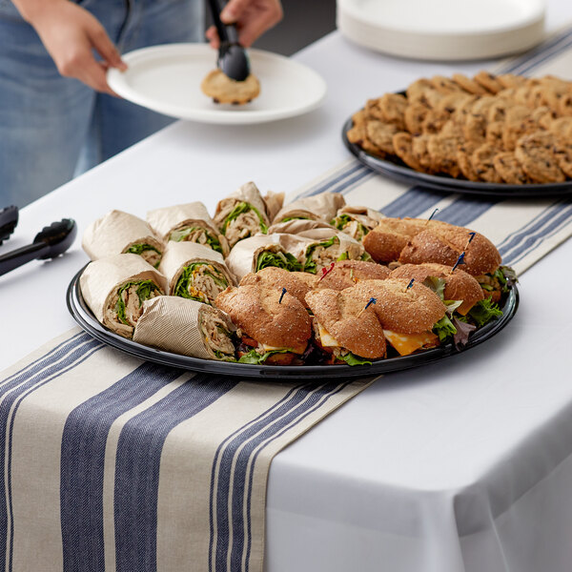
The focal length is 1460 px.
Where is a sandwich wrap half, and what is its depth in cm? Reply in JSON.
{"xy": [186, 328], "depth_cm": 126.4}
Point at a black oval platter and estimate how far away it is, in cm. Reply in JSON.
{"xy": [275, 371], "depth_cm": 124.9}
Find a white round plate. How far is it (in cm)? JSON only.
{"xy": [190, 69], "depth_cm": 198.9}
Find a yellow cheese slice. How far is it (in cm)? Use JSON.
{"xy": [409, 340], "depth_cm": 126.8}
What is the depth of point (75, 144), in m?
2.22
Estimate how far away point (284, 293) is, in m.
1.28
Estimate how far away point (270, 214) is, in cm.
150.6
